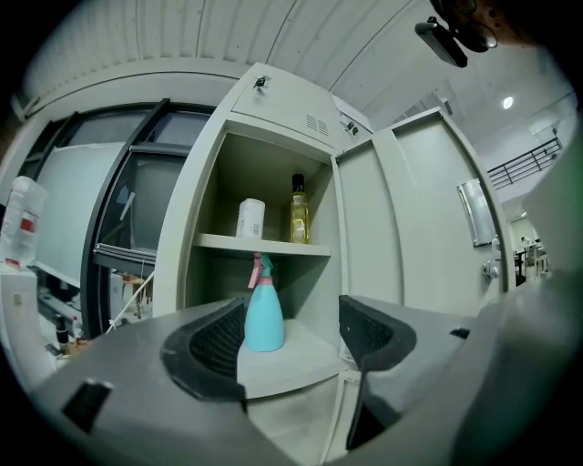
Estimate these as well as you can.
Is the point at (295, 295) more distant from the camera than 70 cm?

No

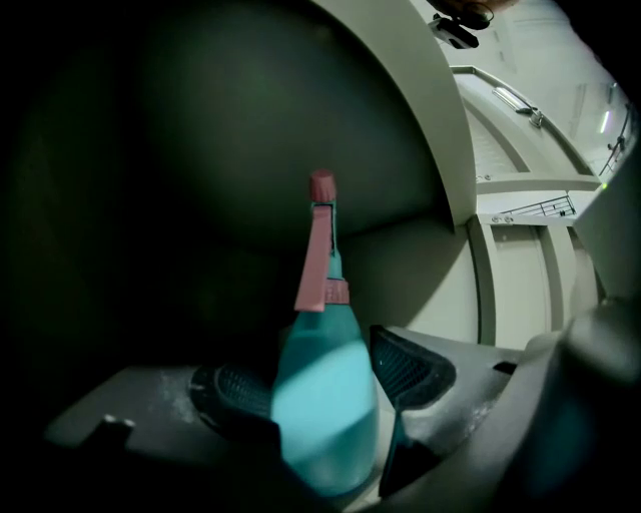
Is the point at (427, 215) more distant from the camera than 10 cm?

Yes

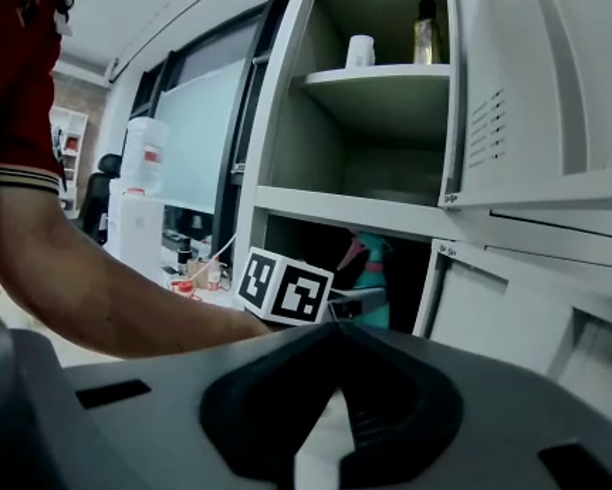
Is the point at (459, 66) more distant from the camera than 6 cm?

Yes

